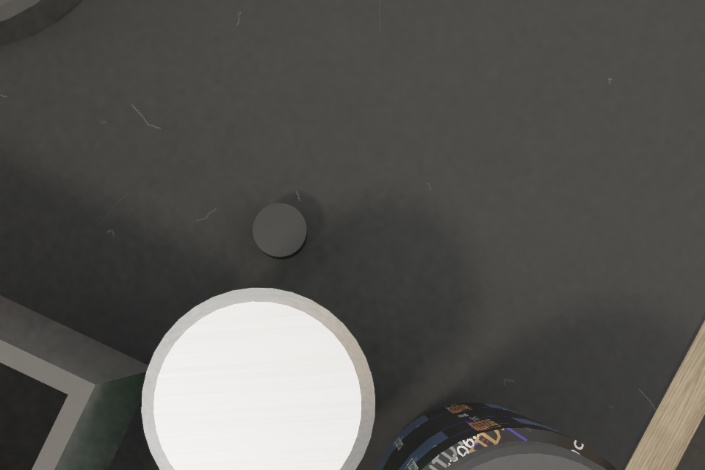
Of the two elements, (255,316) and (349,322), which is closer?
(255,316)

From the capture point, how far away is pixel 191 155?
0.47m

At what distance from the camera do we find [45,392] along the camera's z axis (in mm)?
454

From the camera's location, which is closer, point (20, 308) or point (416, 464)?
point (416, 464)

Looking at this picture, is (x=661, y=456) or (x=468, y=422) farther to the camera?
(x=661, y=456)

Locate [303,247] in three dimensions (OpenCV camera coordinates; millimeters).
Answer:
(-19, 5, 463)

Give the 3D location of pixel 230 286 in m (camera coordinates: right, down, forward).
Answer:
(-0.046, 0.019, 0.461)

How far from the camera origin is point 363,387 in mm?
339

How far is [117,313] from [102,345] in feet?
0.05

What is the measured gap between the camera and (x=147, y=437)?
0.34 metres

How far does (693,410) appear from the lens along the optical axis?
51.99 inches

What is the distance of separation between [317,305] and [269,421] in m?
0.04

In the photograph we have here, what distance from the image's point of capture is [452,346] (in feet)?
1.51

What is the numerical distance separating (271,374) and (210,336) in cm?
2.0

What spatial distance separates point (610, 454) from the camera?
46.0 cm

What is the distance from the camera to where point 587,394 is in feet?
1.51

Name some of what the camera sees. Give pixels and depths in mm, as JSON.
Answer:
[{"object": "can", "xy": [258, 388], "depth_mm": 338}]

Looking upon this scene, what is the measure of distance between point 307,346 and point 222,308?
26 millimetres
